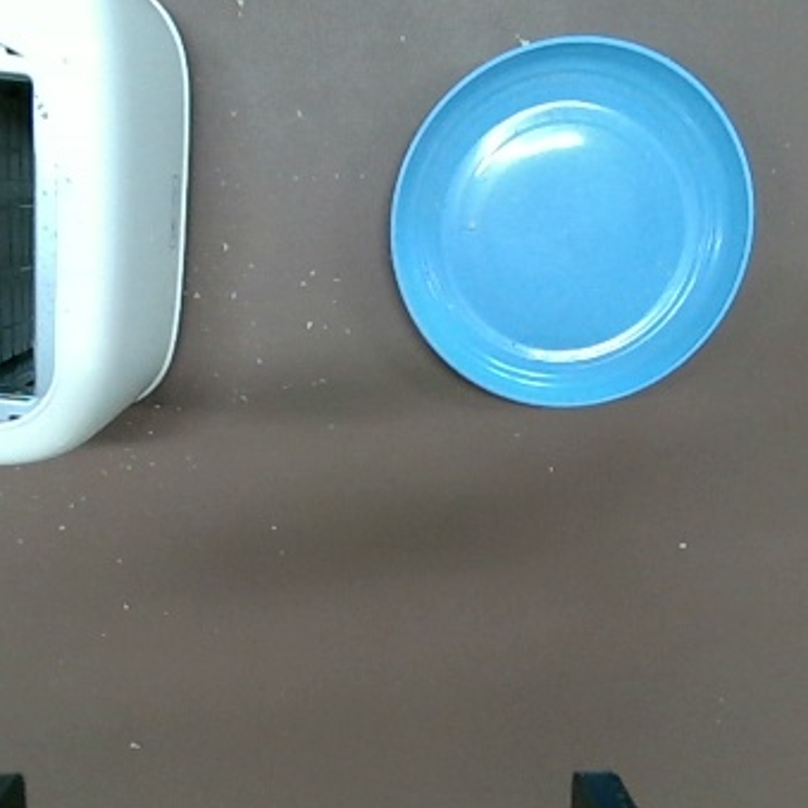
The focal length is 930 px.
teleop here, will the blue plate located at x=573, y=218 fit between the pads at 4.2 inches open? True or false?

false

